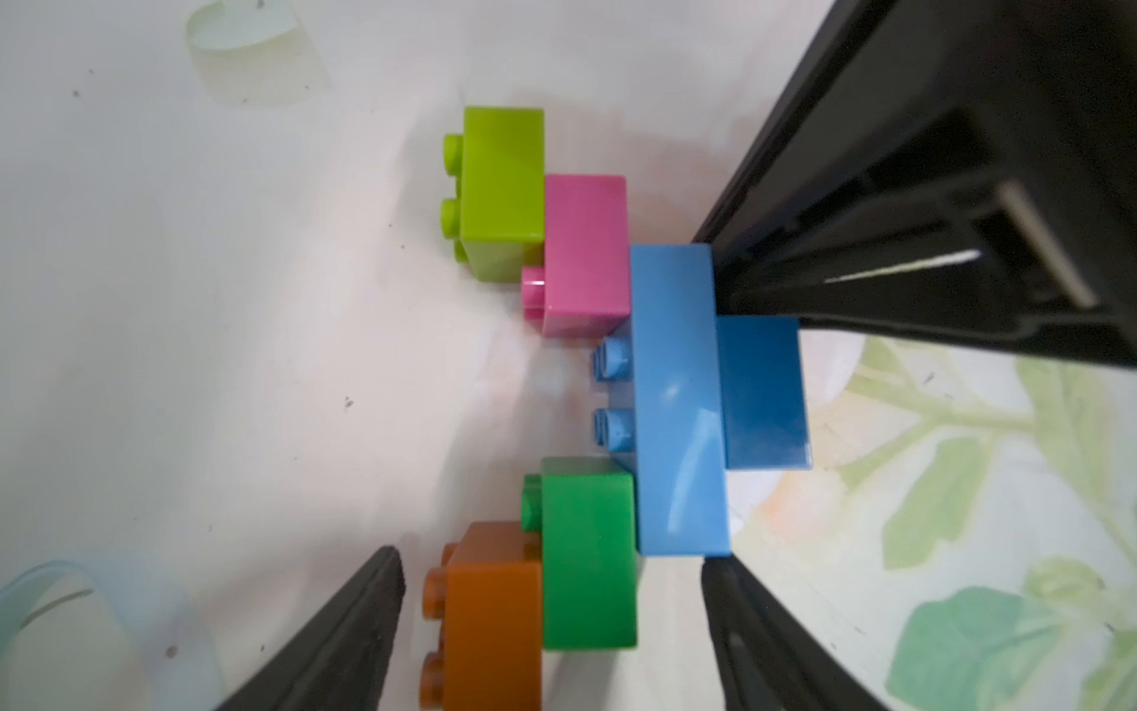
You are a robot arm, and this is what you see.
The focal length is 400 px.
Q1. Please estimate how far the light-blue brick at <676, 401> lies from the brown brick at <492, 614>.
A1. Around 5.8 cm, point to point.

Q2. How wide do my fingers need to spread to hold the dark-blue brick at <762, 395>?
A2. Looks like 2.0 cm.

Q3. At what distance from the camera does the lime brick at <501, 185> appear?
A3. Roughly 10.1 cm from the viewpoint.

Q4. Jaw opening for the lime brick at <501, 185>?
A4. roughly 2.2 cm

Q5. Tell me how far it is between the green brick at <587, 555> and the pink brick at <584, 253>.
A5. About 6.5 cm.

